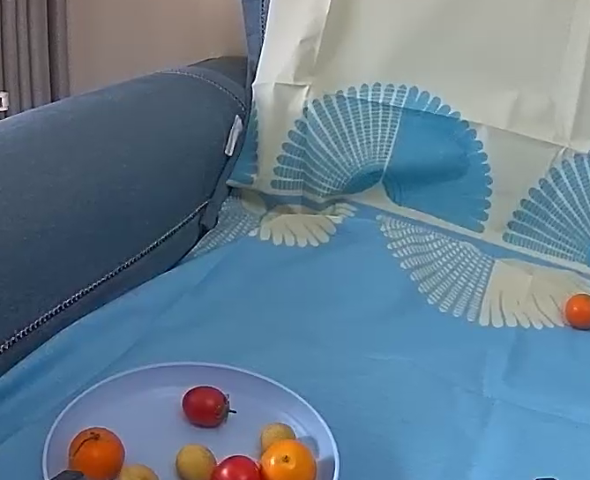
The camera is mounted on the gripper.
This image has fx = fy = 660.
What's the spatial distance between the point at 526,93 and the point at 548,364?
[1] 150 mm
[2] 633 mm
[3] 73 mm
[4] 308 mm
-> [4] 308 mm
Depth of the point at 63,19 from the viewer?
[1] 1090 mm
[2] 496 mm
-> [1] 1090 mm
Where along the depth axis is the point at 549,408, counting from the camera?
[1] 51 mm
[2] 499 mm
[3] 109 mm
[4] 233 mm
-> [2] 499 mm
From where this photo was taken, how far away is the point at 271,125?
[1] 2965 mm
[2] 768 mm
[3] 391 mm
[4] 1509 mm
-> [2] 768 mm
Work out how far the point at 548,364 is from the camera's viewpoint.
[1] 327 mm
[2] 552 mm
-> [2] 552 mm
depth of the point at 474,58
[1] 370 mm
[2] 702 mm
-> [2] 702 mm
